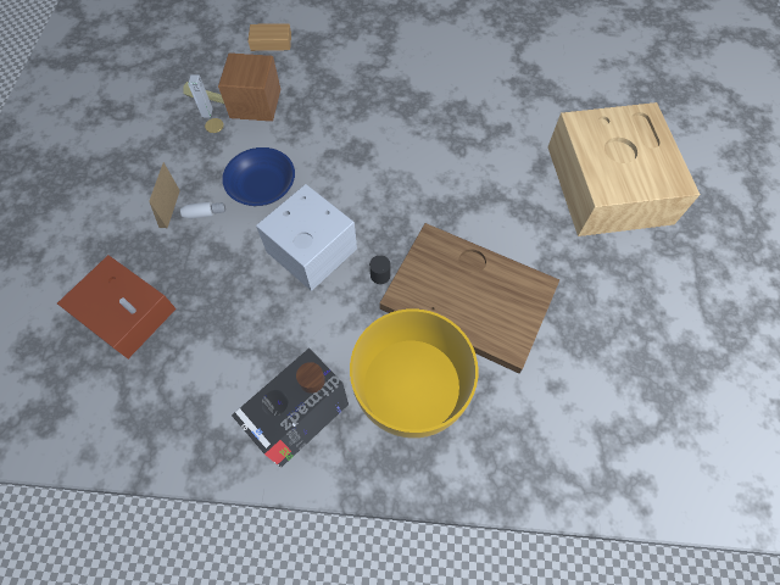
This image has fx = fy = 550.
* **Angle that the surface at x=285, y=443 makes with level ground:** 89 degrees
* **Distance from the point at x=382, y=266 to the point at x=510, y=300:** 13.0 cm
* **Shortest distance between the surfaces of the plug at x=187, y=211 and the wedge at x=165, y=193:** 1.3 cm
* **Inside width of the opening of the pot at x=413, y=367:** 10.5 cm
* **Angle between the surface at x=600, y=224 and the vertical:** 0 degrees
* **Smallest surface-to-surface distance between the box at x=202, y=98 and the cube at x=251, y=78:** 2.4 cm
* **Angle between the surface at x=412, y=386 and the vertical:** 90 degrees
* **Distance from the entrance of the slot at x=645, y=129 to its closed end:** 0.4 cm
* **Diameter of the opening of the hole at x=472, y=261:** 2.8 cm
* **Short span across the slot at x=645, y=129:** 1.9 cm
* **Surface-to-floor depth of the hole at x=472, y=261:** 0.5 cm
